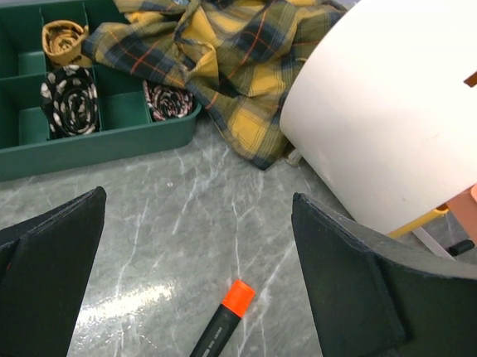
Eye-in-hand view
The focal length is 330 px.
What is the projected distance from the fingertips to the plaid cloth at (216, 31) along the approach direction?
Estimated 30.3 centimetres.
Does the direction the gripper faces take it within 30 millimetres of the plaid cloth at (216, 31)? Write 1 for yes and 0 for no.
0
